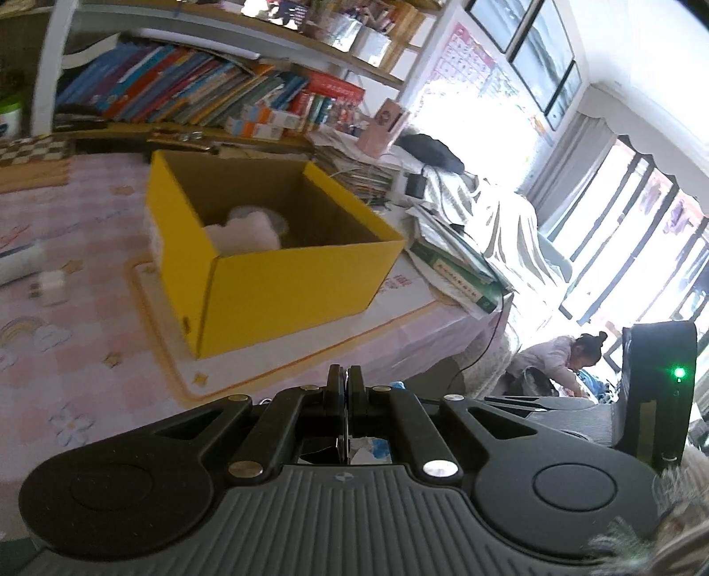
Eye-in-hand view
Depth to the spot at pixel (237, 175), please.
40.3 cm
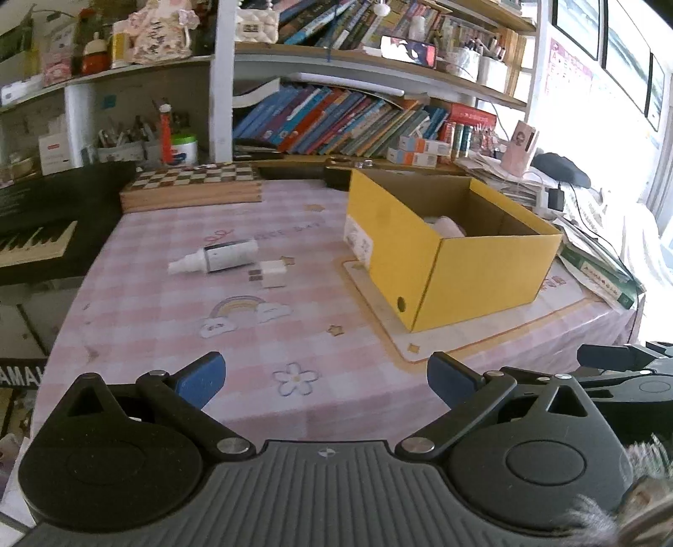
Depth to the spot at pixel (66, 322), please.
27.6 cm
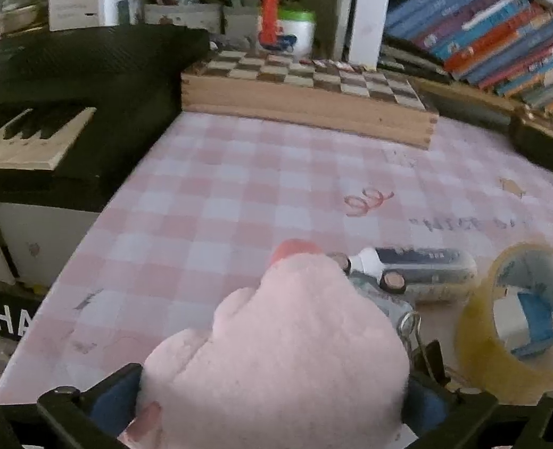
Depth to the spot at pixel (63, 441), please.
6.6 cm
